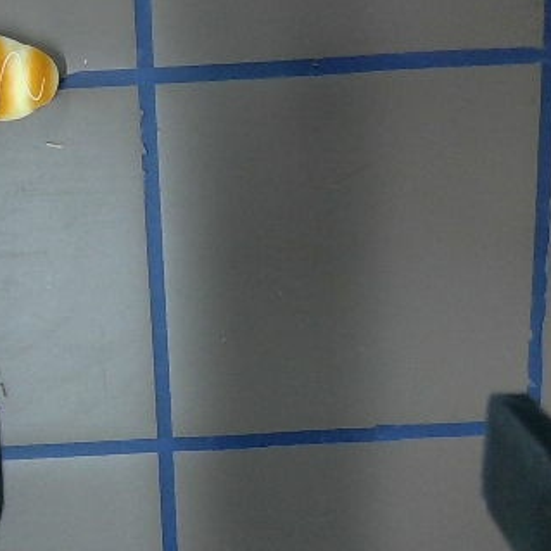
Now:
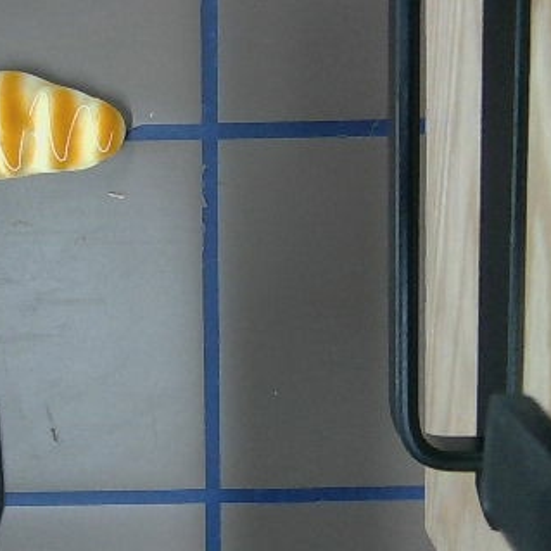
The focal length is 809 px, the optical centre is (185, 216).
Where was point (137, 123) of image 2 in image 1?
[72, 70]
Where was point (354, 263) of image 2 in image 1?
[298, 206]
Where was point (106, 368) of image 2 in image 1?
[52, 321]
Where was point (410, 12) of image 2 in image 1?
moved
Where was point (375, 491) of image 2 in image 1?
[328, 434]
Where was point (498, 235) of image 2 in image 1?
moved
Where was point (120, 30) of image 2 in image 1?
out of view
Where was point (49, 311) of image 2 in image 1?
out of view
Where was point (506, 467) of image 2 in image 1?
on the gripper
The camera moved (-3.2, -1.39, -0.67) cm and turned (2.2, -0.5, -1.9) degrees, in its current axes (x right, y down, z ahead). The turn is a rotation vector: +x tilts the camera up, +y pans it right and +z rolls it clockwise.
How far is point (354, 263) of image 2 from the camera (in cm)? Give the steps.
Match in image 1: (298, 206)
Lens distortion: small
Without the rotation = (298, 206) rotated by (-2.2, 0.5, 1.9) degrees = (305, 241)
Shift in x = 305 - 354 = -49 px
Pixels from centre = 305 - 185 = 120 px
Depth = (focal length · move right - pixels from centre · move ahead) / shift = (809 · (-3.2) - 120 · (-0.67)) / (-49) = (-2588.8 - (-80.4)) / (-49) = -2508.4 / (-49) = 51.2 cm
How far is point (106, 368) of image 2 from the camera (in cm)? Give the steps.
Match in image 1: (52, 321)
Lens distortion: small
Without the rotation = (52, 321) rotated by (-2.2, 0.5, 1.9) degrees = (55, 348)
Shift in x = 55 - 106 = -51 px
Pixels from centre = 55 - 185 = -130 px
Depth = (focal length · move right - pixels from centre · move ahead) / shift = (809 · (-3.2) - (-130) · (-0.67)) / (-51) = (-2588.8 - 87.1) / (-51) = -2675.9 / (-51) = 52.5 cm
